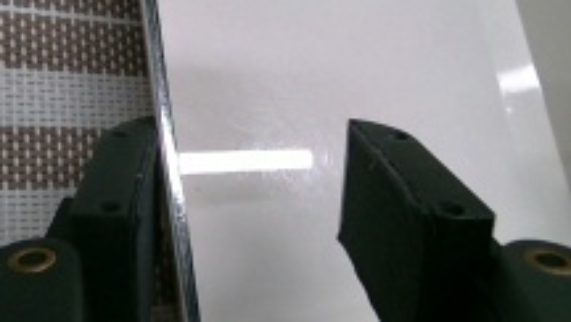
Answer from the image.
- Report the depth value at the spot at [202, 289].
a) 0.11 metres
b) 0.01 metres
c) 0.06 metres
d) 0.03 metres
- a
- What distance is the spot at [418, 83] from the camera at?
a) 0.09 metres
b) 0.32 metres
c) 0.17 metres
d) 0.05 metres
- c
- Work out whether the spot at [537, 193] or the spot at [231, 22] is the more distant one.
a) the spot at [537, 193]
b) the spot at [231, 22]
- a
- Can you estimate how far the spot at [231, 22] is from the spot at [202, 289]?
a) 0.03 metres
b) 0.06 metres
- b
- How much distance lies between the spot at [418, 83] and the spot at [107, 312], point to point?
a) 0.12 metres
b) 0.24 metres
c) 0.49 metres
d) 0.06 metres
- a
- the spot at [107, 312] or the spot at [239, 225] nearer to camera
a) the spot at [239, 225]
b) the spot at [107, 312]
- b
